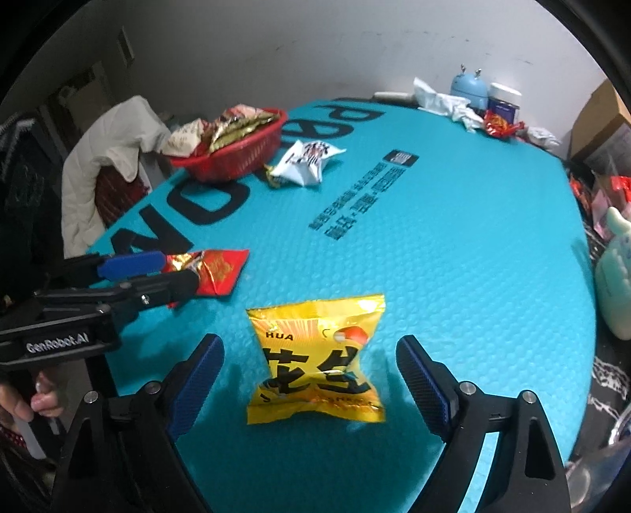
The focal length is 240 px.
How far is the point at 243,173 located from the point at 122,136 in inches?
24.12

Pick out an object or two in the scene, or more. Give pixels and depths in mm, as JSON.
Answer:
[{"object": "yellow snack bag", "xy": [318, 361], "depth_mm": 104}]

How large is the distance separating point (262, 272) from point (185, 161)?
0.607ft

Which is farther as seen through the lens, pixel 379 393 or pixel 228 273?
pixel 228 273

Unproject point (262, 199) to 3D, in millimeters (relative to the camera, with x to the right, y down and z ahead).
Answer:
(-53, -78, 256)

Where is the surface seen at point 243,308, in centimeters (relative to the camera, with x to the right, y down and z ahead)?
(-4.9, 2.8, 17.2)

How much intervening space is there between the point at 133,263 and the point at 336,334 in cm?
15.8

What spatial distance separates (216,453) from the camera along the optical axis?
0.11 meters

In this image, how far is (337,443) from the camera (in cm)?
10.6

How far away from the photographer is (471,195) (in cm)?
20.5

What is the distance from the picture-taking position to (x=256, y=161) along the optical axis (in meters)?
0.28

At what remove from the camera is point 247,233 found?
0.22 m

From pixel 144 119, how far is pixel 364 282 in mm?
775

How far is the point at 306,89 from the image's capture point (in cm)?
60.2

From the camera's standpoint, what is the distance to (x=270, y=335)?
0.12 m

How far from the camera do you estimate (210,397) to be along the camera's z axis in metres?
0.13

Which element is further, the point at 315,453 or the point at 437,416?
the point at 315,453

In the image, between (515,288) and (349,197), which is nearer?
(515,288)
